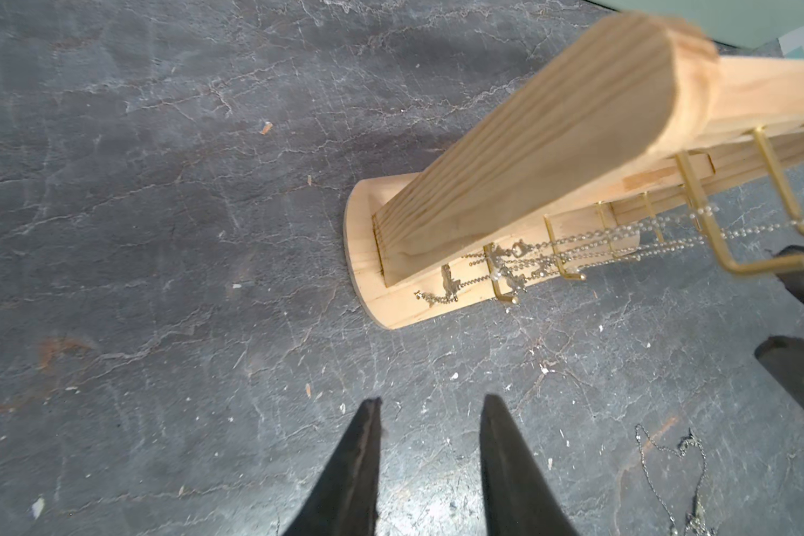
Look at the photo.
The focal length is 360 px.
Suppose the lens faces south horizontally: is the hook at 775,171 more to the west or east of the image centre?
West

To slide the hook at 775,171 to the horizontal centre of the photo, which way should it move, right or left?
Left

Is the jewelry display stand at 646,122's pixel x-coordinate greater than half the image width?
Yes

